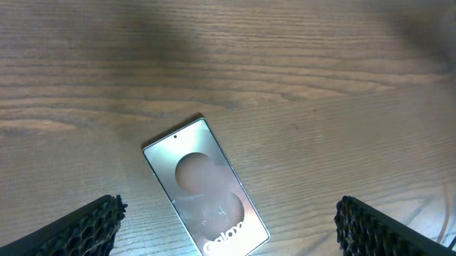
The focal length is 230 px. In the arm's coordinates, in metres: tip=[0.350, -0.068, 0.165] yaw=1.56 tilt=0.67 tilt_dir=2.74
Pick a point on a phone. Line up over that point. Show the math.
Phone: at (190, 166)
Spot straight below the gripper: (184, 181)
Offset right in the image ≈ 0.006 m
Offset up in the image ≈ 0.017 m
Image right, in the arm's axes = (cos(yaw), sin(yaw)) = (cos(1.56), sin(1.56)) = (0.011, 1.000)
Image up, in the arm's axes = (-sin(yaw), cos(yaw)) = (-1.000, 0.011)
Move = offset right · image right + offset up · image up = 0.006 · (0.011, 1.000) + 0.017 · (-1.000, 0.011) = (-0.017, 0.006) m
Target = tip + move = (0.350, -0.068) + (-0.017, 0.006) = (0.333, -0.062) m
Distance to move = √((-0.017)² + 0.006²) = 0.018 m
Lined up already (within 0.02 m)? 0.018 < 0.02, so yes
